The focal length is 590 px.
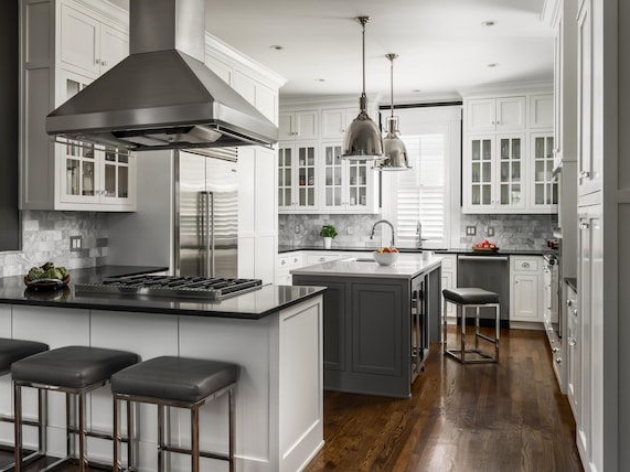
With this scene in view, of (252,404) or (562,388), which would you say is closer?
(252,404)

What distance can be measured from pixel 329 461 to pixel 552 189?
15.1 ft

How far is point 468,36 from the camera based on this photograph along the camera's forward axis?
5.25 meters

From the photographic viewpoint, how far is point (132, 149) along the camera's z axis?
11.0 ft

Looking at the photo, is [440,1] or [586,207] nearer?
[586,207]

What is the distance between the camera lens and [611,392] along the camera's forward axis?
2239mm

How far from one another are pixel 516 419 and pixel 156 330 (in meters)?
2.37

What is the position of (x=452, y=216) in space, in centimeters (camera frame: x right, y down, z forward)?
(179, -25, 764)

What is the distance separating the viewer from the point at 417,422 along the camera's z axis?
12.3 ft

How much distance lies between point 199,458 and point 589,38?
2.62 m

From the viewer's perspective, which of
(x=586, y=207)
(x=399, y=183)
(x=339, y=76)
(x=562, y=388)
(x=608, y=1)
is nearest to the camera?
(x=608, y=1)

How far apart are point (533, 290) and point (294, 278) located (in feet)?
11.5

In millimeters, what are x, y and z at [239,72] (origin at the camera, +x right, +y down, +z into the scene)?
(-707, -1542, 5512)

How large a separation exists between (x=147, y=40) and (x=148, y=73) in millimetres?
267

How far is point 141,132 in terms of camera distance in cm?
301

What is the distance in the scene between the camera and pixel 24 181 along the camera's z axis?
3984mm

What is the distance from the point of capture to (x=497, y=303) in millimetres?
5304

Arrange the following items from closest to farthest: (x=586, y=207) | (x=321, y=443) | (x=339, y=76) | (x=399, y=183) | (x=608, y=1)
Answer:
(x=608, y=1) < (x=586, y=207) < (x=321, y=443) < (x=339, y=76) < (x=399, y=183)

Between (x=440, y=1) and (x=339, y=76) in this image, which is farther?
(x=339, y=76)

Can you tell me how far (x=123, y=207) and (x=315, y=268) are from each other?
5.19ft

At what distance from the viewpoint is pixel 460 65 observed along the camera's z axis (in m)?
6.19

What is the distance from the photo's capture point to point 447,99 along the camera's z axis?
24.9 feet

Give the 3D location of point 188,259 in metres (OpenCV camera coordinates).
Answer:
(-1.04, 0.20, 4.81)
